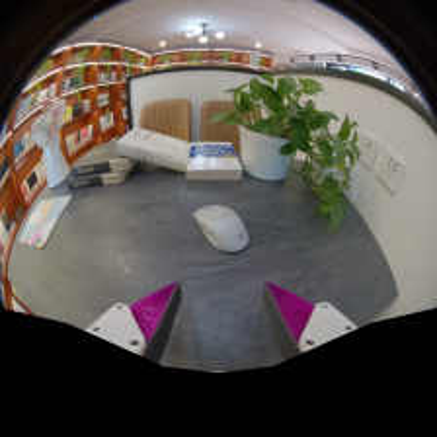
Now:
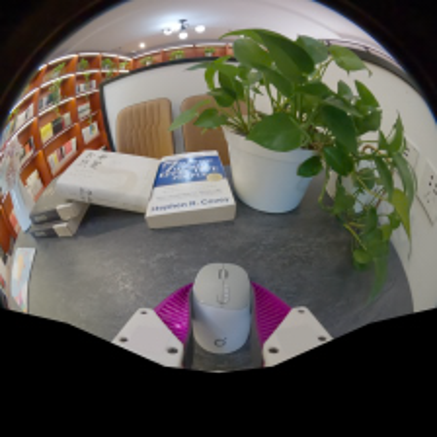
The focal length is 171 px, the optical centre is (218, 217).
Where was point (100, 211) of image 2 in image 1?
[141, 171]
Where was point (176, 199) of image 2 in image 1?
[206, 164]
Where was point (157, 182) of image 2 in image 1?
[191, 155]
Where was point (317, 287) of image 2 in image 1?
[291, 218]
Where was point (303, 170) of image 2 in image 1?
[282, 151]
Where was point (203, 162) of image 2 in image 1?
[222, 148]
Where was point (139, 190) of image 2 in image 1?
[181, 156]
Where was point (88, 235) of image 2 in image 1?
[135, 182]
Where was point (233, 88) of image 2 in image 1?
[246, 104]
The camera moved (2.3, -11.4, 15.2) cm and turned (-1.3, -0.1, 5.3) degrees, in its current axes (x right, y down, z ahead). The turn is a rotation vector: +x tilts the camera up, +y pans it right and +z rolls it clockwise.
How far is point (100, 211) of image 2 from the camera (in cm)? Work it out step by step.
In image 1: (141, 171)
Lens distortion: too large to triangulate
Depth ≈ 29.7 cm
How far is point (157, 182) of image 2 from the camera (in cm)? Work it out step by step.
In image 1: (191, 155)
Lens distortion: too large to triangulate
Depth ≈ 30.6 cm
